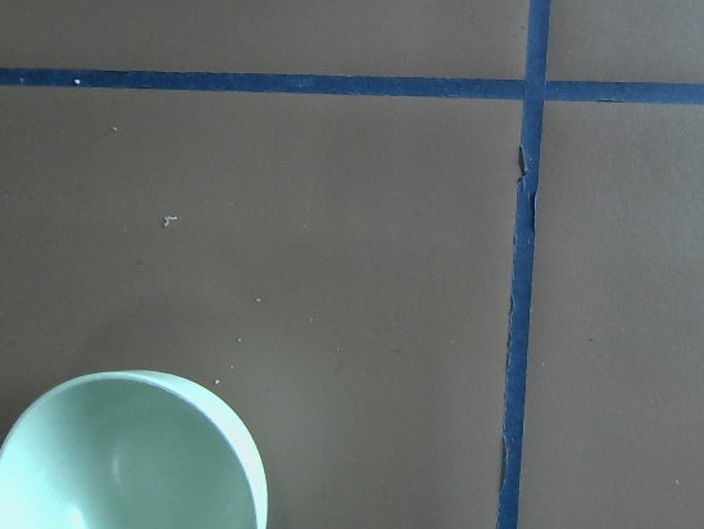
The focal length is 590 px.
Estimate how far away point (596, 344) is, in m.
0.297
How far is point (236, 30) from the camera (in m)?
0.319
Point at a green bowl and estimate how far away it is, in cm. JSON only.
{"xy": [126, 448], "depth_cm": 32.1}
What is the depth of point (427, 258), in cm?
30.8
